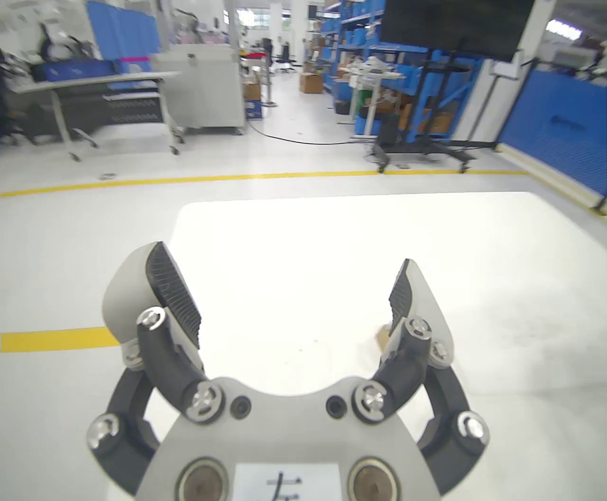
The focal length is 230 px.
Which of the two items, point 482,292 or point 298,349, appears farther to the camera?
point 482,292

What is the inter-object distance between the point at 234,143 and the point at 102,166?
52.96 inches

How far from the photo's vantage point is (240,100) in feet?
8.955

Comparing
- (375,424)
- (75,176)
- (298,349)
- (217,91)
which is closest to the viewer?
(375,424)

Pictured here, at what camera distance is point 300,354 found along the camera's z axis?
11.35 inches

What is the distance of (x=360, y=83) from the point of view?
2.989 m

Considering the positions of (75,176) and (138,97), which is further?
(138,97)

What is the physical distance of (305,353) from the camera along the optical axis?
0.289 m

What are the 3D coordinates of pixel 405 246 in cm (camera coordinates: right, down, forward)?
(21.6, -0.6, 44.0)

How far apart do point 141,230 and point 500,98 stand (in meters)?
3.846

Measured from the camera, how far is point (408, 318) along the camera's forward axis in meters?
0.085

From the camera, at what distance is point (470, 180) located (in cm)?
216.9

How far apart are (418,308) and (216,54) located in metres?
3.283

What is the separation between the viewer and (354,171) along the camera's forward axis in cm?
225.2

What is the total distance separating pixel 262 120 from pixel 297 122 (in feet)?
1.698

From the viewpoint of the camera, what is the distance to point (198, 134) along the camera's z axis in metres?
2.813

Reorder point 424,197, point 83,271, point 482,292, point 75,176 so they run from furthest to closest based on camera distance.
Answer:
point 75,176, point 83,271, point 424,197, point 482,292

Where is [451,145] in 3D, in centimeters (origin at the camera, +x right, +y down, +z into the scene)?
(191.7, -127.5, 268.0)

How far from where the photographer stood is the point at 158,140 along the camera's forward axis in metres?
2.529

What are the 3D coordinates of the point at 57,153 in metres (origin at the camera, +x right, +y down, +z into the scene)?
(-2.537, -1.030, 2.217)

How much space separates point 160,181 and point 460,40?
2.743 metres

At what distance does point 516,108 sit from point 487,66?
0.737 meters

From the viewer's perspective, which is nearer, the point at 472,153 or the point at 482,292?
the point at 482,292
